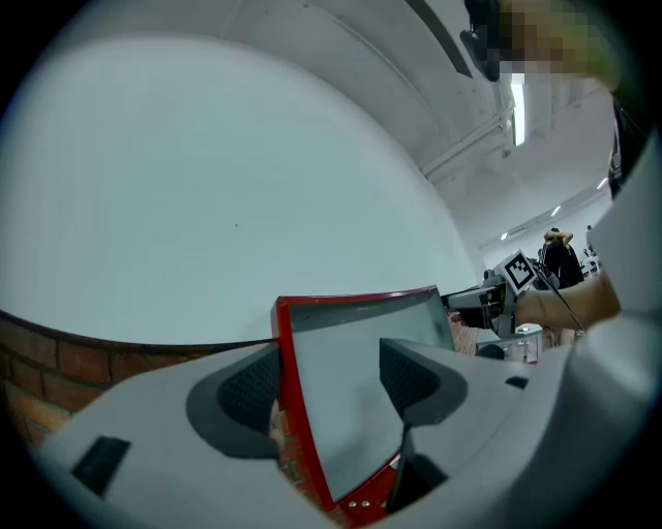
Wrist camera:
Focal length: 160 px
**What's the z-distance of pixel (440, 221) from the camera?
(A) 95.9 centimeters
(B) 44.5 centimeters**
A

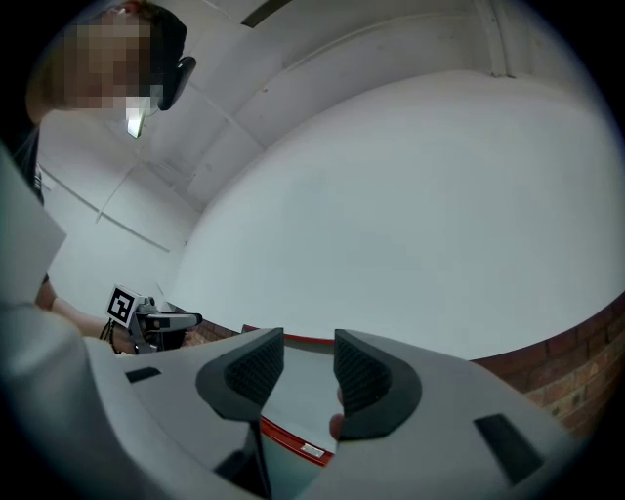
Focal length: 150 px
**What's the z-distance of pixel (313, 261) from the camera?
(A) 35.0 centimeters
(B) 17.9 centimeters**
A

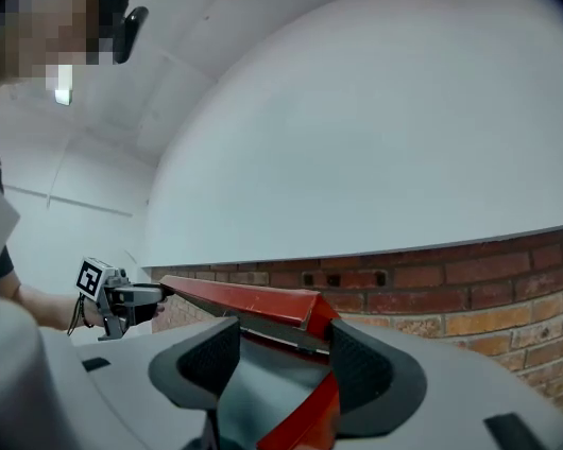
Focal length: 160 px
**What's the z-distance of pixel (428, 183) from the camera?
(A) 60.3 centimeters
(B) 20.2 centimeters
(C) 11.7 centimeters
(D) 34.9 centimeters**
B

